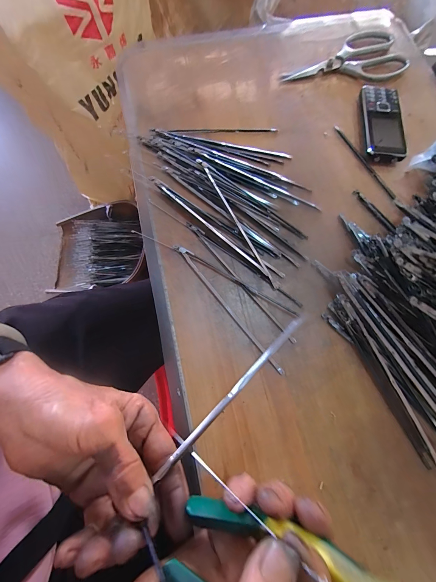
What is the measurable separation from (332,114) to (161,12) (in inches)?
24.94

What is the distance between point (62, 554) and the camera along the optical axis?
5.52 inches

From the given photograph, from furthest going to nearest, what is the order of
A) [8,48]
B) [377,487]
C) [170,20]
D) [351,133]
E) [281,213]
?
[170,20] > [8,48] > [351,133] > [281,213] > [377,487]

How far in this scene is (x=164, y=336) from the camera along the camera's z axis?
0.937 feet

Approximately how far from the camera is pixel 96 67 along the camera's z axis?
565mm

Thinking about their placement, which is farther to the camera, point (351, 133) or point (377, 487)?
point (351, 133)

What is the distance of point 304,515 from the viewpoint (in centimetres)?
14.1

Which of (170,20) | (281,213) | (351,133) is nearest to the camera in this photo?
(281,213)

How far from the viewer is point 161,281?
0.302 meters

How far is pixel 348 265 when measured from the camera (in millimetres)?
312

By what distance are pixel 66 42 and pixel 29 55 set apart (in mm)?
84

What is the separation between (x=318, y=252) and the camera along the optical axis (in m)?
0.318

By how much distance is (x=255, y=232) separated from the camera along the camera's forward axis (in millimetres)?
321

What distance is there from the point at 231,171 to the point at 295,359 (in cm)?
24.7

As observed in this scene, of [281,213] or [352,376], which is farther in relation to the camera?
[281,213]

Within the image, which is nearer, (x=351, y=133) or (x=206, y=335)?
(x=206, y=335)

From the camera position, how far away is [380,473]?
249 mm

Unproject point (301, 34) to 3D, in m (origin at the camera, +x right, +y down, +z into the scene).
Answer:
(0.137, -0.420, 0.420)

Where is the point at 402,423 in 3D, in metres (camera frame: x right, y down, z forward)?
(0.188, 0.134, 0.260)

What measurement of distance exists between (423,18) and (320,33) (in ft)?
0.792

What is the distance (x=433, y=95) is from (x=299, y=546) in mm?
585

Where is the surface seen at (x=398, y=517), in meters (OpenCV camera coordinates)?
(0.168, 0.211, 0.240)

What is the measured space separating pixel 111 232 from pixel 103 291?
606mm
